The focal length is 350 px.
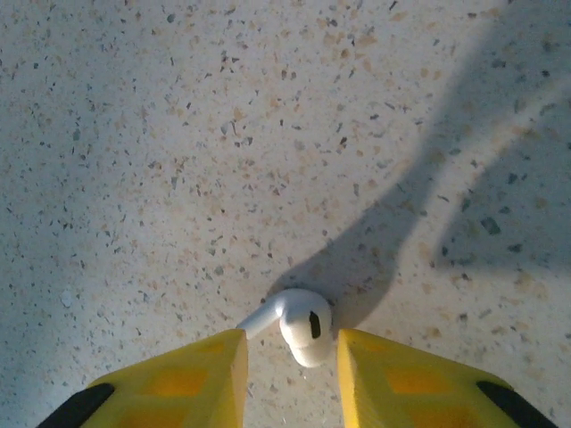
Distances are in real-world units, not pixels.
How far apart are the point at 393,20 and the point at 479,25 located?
0.069 ft

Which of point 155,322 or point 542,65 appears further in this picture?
point 155,322

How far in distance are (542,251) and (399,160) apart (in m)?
0.041

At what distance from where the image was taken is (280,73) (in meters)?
0.107

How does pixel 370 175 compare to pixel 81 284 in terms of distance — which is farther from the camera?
pixel 81 284

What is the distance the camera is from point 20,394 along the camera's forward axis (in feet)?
0.567

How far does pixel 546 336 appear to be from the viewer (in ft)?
0.279

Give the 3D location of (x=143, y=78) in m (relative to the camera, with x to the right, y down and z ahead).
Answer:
(-0.053, -0.051, 0.128)

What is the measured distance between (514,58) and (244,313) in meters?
0.105

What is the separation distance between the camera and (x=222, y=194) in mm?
118

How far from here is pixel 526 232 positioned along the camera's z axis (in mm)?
85

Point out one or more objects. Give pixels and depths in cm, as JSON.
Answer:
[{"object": "loose earbud", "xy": [305, 324], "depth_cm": 9.5}]

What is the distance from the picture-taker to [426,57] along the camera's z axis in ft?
0.298

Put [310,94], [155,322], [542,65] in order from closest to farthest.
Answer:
[542,65] → [310,94] → [155,322]

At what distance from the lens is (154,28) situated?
0.408 feet

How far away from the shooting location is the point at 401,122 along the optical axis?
0.095 meters

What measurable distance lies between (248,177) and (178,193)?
0.095 feet

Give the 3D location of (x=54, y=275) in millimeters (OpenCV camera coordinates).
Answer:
(-105, 26, 156)
